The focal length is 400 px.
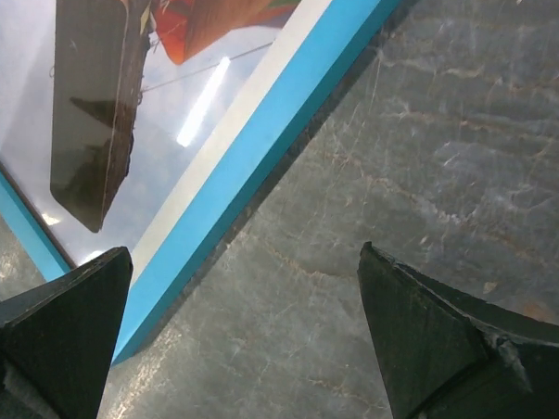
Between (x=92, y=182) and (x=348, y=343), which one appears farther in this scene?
(x=92, y=182)

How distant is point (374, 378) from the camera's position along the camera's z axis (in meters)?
0.21

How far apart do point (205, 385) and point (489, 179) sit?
0.644 feet

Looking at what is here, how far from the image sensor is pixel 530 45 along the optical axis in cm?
17.4

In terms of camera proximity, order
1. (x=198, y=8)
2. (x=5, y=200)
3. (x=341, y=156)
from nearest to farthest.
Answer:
1. (x=341, y=156)
2. (x=198, y=8)
3. (x=5, y=200)

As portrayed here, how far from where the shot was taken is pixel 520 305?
0.588 ft

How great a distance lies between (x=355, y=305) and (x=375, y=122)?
0.09 metres

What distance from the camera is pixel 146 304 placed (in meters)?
0.24

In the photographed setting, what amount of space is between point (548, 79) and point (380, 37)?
72mm

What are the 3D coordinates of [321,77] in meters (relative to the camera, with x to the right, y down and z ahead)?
(0.019, -0.062, 0.191)

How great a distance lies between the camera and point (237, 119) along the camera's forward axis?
220 mm

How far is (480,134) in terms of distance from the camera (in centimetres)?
18.3

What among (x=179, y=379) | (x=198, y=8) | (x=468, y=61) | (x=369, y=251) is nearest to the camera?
(x=369, y=251)

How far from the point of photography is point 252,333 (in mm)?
232

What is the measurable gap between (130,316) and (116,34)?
0.18 meters

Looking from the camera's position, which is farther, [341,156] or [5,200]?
[5,200]

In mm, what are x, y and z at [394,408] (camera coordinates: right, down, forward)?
(33, 57, 117)

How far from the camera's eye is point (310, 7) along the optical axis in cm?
20.2

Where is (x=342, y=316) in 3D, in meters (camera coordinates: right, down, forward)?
(0.032, 0.056, 0.211)

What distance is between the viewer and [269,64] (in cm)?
21.2

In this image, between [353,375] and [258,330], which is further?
[258,330]

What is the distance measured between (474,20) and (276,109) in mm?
95

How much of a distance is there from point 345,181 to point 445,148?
48mm
